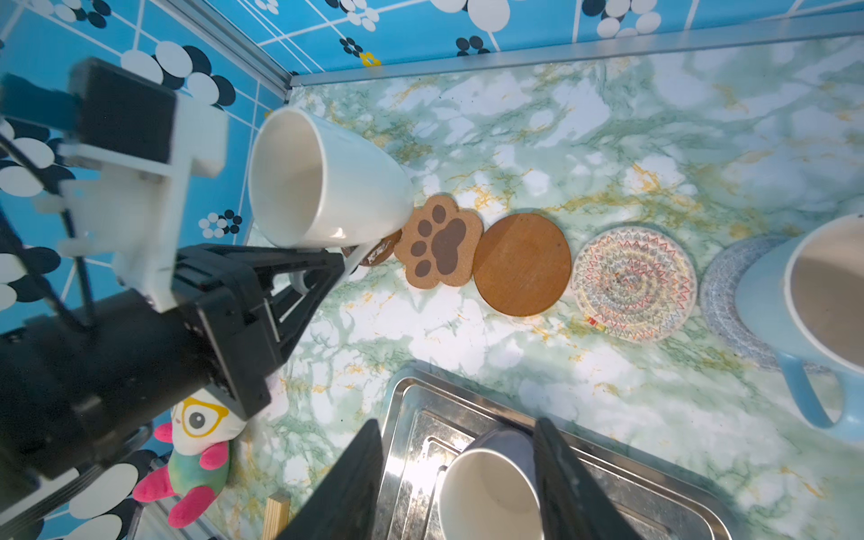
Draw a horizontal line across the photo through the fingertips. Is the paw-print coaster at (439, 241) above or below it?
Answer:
above
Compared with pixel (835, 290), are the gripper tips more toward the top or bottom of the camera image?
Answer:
bottom
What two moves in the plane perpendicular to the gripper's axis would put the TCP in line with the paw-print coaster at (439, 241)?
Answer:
13 mm to the left, 61 mm down
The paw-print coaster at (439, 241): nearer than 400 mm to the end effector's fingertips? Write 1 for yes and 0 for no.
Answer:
1
